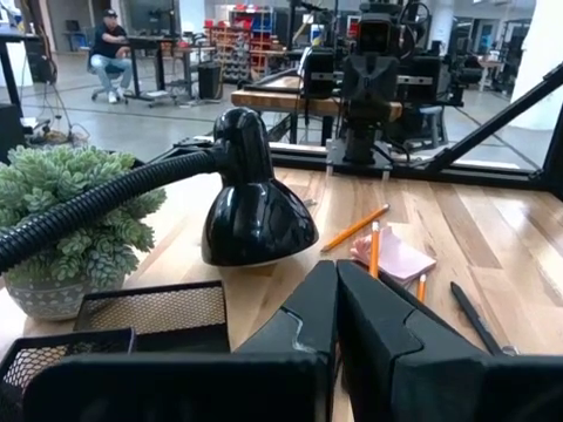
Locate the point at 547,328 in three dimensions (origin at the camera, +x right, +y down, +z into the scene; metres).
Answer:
(0.253, 0.113, 0.342)

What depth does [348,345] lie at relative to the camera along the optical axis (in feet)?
0.279

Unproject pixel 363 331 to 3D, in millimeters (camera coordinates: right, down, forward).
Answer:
(16, 24, 74)

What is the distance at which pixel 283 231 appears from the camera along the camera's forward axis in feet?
1.290

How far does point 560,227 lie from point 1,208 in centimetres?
67.9

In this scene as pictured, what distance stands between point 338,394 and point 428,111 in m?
0.573

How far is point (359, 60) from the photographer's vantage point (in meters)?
0.567

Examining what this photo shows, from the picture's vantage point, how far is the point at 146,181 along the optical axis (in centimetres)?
32.7

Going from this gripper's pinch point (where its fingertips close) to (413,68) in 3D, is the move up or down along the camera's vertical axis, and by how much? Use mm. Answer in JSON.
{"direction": "up", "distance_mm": 233}

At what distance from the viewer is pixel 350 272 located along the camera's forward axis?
94mm

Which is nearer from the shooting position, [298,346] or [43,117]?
[298,346]

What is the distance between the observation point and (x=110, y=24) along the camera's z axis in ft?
15.265

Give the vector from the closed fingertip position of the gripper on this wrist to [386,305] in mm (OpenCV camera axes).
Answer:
(3, -1, -34)

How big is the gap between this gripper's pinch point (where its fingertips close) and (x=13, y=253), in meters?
0.246

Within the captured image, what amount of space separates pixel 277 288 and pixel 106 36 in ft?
17.096

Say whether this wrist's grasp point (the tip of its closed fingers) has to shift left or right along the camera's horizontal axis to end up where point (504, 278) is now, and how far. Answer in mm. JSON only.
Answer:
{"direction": "right", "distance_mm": 240}

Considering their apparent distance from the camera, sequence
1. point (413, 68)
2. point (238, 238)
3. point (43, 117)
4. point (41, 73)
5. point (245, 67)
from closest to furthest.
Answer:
point (238, 238) → point (413, 68) → point (43, 117) → point (41, 73) → point (245, 67)

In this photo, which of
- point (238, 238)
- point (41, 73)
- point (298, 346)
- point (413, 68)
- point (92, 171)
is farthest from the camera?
point (41, 73)

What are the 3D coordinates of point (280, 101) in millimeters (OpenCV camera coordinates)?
(0, -495, 1726)

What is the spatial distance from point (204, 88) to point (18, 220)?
5.295m

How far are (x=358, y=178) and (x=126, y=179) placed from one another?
0.489 m

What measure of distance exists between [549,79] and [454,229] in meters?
0.327

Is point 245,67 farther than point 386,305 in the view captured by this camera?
Yes

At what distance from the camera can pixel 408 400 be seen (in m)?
0.052

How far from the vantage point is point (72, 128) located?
156.96 inches

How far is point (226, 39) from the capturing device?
5.076 metres

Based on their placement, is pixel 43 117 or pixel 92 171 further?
pixel 43 117
